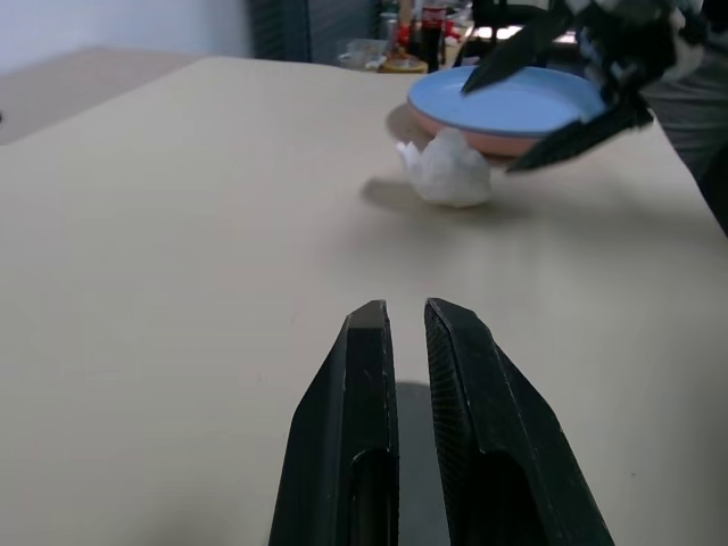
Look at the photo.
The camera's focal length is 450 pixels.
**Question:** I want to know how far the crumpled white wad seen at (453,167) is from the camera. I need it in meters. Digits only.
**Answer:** 0.294

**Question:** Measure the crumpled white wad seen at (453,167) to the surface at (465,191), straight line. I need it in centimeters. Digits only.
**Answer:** 2.1

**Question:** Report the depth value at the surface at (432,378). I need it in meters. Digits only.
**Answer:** 0.087

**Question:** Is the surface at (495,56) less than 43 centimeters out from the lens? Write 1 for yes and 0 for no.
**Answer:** 1

